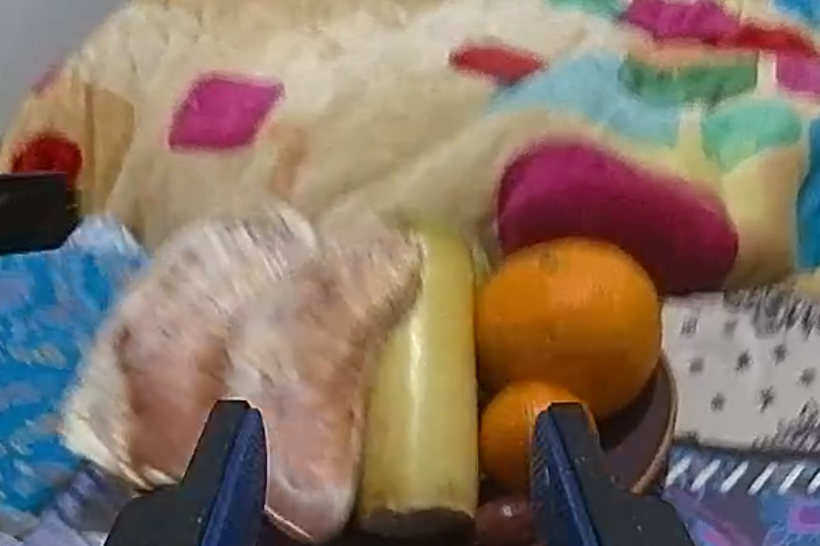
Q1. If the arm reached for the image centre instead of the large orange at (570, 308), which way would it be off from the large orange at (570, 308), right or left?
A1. left

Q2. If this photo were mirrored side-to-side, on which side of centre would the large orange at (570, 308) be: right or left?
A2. left

